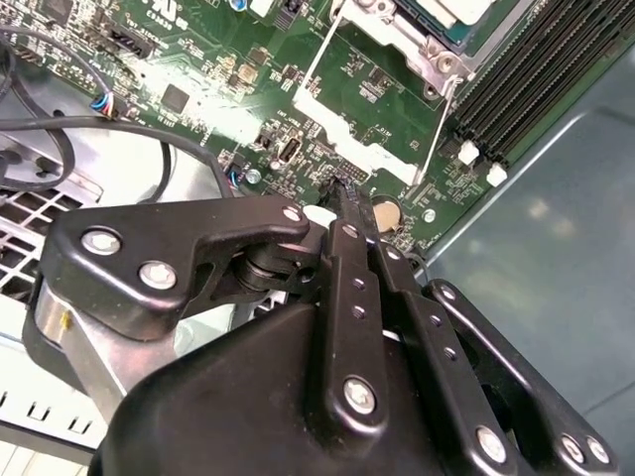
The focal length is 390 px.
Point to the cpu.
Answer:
[458,9]

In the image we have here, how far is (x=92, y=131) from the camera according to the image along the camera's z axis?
211 mm

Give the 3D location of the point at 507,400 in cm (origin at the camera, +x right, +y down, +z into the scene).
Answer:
(5.0, 4.3, 10.2)

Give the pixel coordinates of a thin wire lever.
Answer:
[322, 51]

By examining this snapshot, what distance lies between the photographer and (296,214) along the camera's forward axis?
12.1 centimetres

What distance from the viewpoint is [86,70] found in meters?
0.182

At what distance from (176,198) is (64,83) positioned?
80 millimetres

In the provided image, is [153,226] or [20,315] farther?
[20,315]

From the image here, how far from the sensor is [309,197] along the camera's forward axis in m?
0.220

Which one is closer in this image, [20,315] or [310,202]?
[20,315]

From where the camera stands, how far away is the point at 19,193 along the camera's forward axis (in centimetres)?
20.2

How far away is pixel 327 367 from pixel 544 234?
15.0 cm

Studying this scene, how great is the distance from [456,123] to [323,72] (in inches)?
2.77

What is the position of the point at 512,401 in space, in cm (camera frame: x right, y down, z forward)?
(5.0, 4.3, 10.0)

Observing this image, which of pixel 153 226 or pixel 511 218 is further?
pixel 511 218

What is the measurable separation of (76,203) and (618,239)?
26.2cm

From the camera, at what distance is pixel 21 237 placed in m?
0.184

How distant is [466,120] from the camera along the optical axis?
0.197m

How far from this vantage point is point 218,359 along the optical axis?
67 mm
